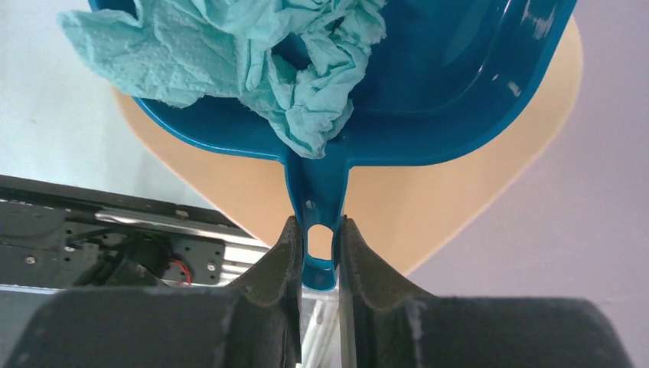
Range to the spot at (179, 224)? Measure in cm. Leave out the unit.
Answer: 44.5
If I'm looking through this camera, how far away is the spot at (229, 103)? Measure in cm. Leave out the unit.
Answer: 11.4
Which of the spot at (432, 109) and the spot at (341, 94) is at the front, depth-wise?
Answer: spot at (341, 94)
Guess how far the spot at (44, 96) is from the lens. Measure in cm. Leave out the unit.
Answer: 36.4
